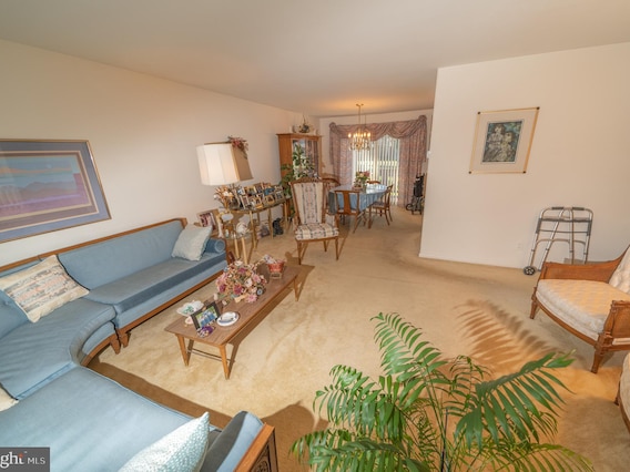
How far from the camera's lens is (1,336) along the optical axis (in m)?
1.87

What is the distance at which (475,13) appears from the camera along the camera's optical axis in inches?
69.2

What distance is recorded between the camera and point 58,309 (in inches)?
83.1

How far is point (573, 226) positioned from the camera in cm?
291

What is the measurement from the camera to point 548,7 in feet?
5.51

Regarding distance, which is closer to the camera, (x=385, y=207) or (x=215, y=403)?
(x=215, y=403)

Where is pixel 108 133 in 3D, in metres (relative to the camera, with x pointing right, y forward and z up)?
(-2.18, 2.78, 1.09)

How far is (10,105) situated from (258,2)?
222 centimetres

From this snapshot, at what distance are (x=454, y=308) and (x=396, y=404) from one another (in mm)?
2012

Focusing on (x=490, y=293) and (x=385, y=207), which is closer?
(x=490, y=293)

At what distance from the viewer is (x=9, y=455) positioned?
3.61ft

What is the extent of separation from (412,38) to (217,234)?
3282mm

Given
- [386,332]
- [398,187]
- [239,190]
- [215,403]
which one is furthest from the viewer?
[398,187]

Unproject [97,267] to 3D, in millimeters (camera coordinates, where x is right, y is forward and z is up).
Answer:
(-2052, 2493, -302)

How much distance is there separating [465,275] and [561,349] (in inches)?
52.7

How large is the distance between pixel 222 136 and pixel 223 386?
12.0ft

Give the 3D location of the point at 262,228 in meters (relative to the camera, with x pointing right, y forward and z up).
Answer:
(-1.02, 5.04, 0.14)

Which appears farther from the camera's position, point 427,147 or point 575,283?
point 427,147

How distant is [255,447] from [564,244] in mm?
4054

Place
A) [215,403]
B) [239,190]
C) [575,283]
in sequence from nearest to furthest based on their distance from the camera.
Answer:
[215,403], [575,283], [239,190]

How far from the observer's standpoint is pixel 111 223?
2.88 metres

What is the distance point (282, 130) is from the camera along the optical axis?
575 centimetres

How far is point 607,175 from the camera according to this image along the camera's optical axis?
2657 millimetres
